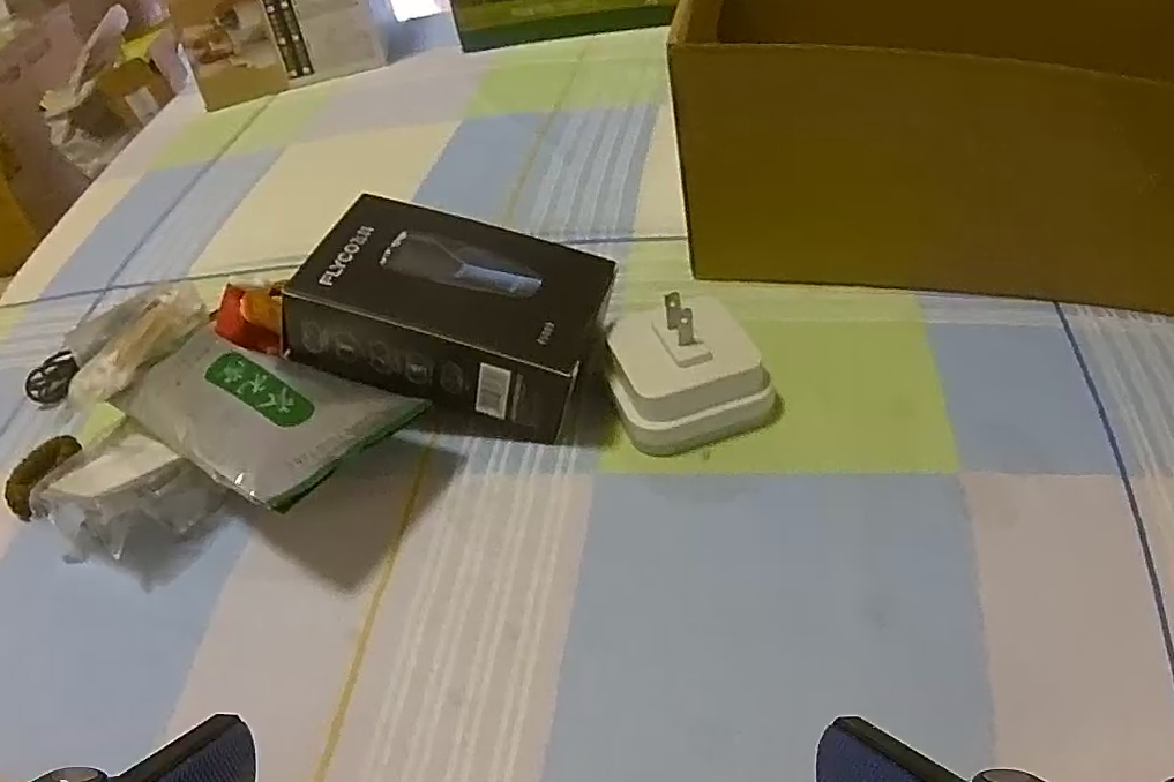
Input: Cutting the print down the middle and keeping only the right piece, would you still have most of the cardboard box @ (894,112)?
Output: Yes
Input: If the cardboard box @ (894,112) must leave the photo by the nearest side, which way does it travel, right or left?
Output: Right
